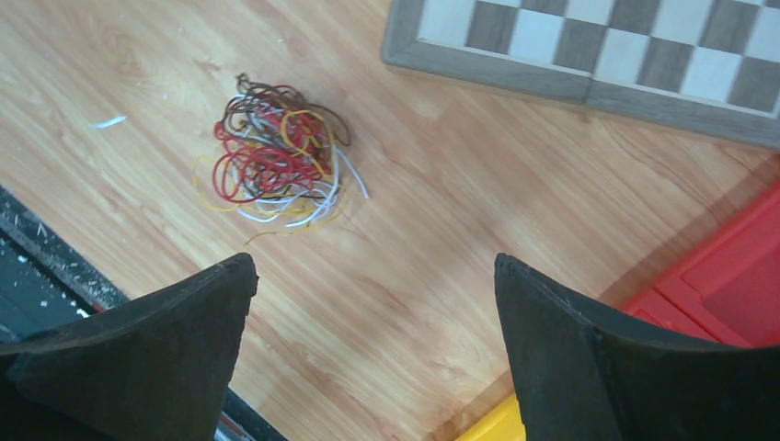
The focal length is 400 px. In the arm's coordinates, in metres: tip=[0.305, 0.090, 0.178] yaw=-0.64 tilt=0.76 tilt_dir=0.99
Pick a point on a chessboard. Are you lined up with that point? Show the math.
Chessboard: at (670, 62)
Where the gripper would land if lowered straight down: (392, 216)
Error right in the picture ≈ 0.186 m
Error up in the picture ≈ 0.106 m
Picture right, in the arm's axes = (cos(yaw), sin(yaw)) = (cos(-0.64), sin(-0.64)) = (0.802, -0.597)
Picture up, in the arm's axes = (-sin(yaw), cos(yaw)) = (0.597, 0.802)
Move = error right × picture right + error up × picture up = 0.186 × (0.802, -0.597) + 0.106 × (0.597, 0.802) = (0.212, -0.026) m
New position = tip + move = (0.305, 0.090) + (0.212, -0.026) = (0.517, 0.064) m
Length of the move = √(0.212² + (-0.026)²) = 0.214 m
Lined up (within 0.02 m)? 0.214 ≥ 0.02, so no
